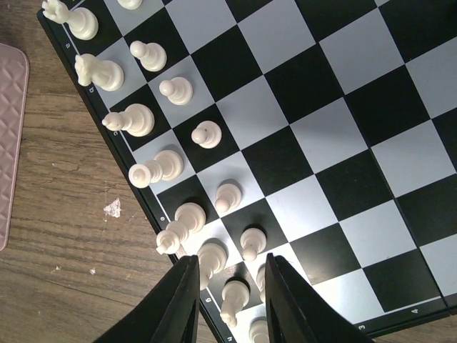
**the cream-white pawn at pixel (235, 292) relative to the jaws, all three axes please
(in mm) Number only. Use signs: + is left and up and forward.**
-3, -69, 53

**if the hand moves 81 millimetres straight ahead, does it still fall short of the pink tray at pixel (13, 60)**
yes

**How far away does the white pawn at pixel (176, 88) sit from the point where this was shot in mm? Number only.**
155

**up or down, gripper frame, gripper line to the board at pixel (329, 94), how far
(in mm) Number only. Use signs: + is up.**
45

